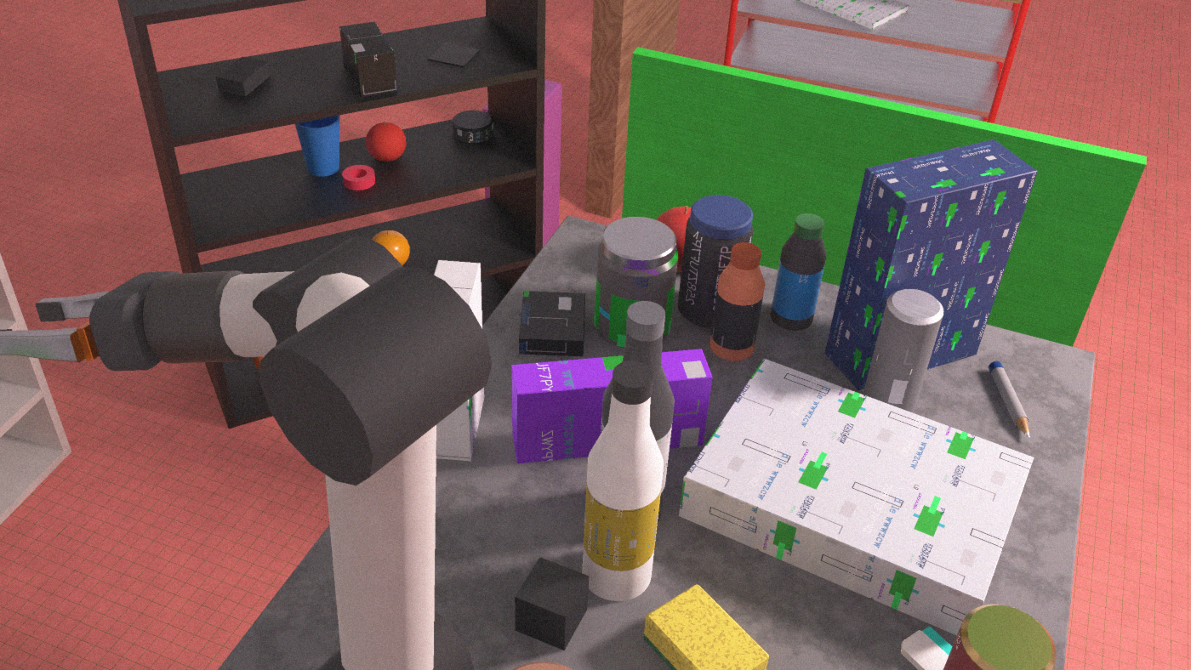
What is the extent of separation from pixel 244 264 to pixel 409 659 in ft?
5.960

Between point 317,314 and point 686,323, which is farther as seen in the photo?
point 686,323

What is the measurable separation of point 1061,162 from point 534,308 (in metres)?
0.672

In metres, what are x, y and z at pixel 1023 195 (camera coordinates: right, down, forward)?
(0.412, -0.135, 1.102)

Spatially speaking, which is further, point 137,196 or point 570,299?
point 137,196

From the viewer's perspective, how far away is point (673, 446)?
3.637ft

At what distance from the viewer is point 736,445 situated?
3.421 feet

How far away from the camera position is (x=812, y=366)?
1212mm

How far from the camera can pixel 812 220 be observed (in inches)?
47.03

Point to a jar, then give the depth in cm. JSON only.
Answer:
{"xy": [634, 273], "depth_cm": 115.3}

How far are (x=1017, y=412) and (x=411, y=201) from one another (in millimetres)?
1334

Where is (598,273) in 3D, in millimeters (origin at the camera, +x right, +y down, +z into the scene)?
(3, -64, 1188)

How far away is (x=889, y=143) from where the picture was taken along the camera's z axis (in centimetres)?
145.6

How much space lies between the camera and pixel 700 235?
1185 millimetres

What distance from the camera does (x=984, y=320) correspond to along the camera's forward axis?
120.3cm

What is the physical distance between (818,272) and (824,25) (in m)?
1.782

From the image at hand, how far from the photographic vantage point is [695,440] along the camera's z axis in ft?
3.637

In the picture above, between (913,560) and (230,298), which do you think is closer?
(230,298)

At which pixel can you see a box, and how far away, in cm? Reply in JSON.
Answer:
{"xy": [858, 493], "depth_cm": 100.4}
